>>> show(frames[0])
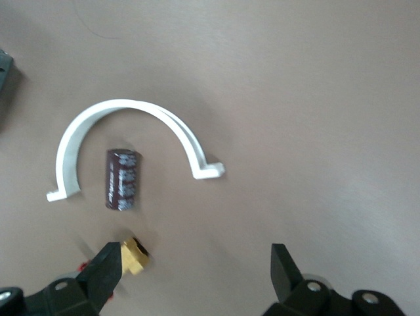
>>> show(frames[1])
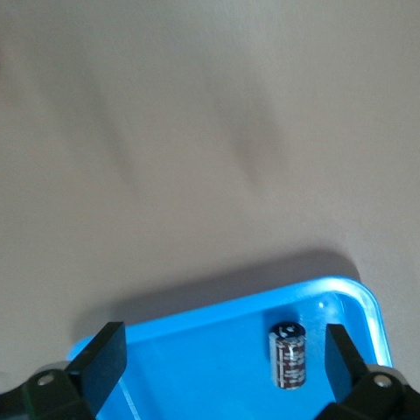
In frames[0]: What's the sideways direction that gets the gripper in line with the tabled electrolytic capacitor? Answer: left
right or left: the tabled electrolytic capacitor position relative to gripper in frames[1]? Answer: right
